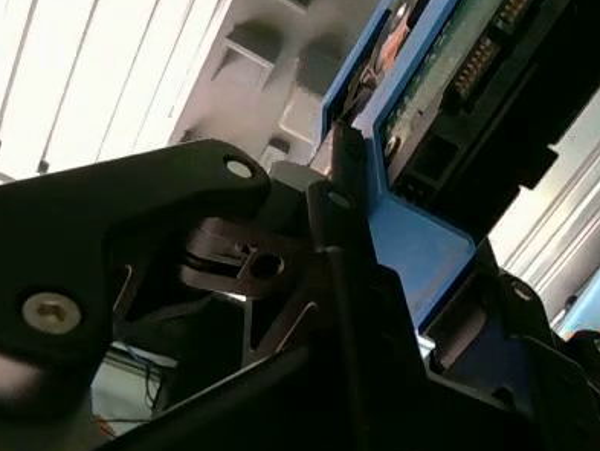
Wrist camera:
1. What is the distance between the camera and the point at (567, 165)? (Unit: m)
0.487m
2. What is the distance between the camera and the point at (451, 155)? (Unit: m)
0.129m
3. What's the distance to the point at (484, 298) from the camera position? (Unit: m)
0.123m
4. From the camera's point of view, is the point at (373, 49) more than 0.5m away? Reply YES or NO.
NO
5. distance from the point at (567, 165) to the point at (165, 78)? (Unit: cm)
33.2cm
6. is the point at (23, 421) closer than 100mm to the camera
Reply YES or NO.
YES
